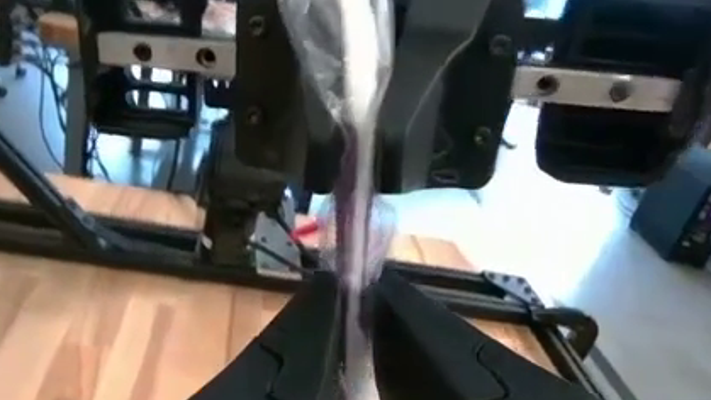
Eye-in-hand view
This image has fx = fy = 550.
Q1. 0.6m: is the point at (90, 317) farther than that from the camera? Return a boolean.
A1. False

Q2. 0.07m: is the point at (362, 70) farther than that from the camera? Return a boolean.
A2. True

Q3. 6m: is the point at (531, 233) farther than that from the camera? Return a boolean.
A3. False

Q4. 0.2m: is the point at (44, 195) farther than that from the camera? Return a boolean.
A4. True

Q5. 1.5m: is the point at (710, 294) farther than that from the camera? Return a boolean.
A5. True

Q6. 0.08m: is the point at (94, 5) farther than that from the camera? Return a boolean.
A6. True

